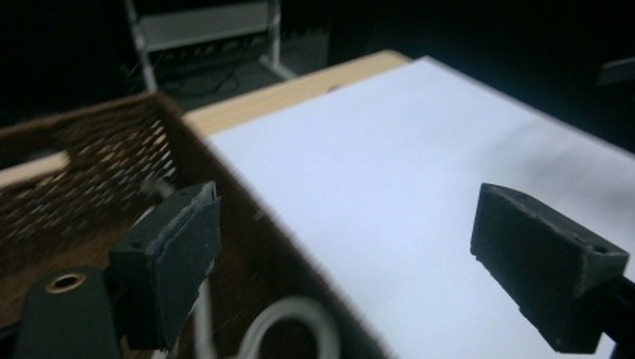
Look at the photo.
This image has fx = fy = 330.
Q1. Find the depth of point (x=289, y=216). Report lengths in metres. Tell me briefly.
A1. Point (x=289, y=216) has a depth from the camera of 0.375 metres.

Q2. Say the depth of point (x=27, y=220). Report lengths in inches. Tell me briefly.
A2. The depth of point (x=27, y=220) is 11.4 inches.

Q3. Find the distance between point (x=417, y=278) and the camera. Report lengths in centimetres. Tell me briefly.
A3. Point (x=417, y=278) sits 33.2 centimetres from the camera.

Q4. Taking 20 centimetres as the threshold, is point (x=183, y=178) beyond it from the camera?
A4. Yes

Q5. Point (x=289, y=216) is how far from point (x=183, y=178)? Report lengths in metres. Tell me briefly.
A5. In the real scene, point (x=183, y=178) and point (x=289, y=216) are separated by 0.124 metres, point to point.

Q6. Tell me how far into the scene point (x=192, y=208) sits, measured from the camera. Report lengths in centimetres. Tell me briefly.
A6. Looking through the camera, point (x=192, y=208) is about 8.2 centimetres away.

